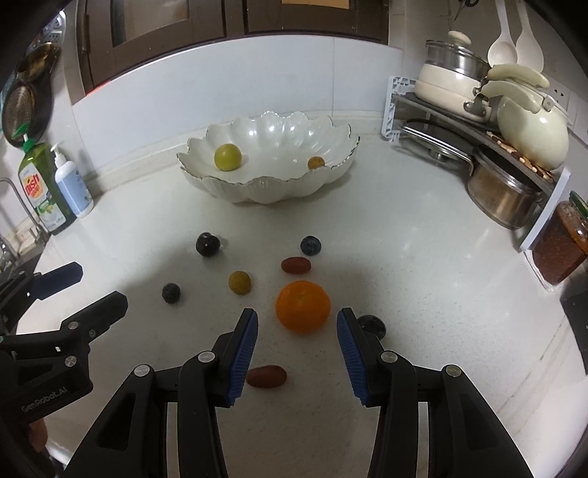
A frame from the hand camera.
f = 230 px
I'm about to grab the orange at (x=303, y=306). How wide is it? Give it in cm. about 4.4 centimeters
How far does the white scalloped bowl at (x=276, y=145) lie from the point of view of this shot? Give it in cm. about 41.5 centimeters
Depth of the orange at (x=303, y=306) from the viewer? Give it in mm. about 173 millimeters
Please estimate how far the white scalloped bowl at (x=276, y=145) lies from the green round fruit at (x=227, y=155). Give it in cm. about 11.9 centimeters
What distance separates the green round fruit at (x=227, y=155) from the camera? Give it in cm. about 33.9 centimeters
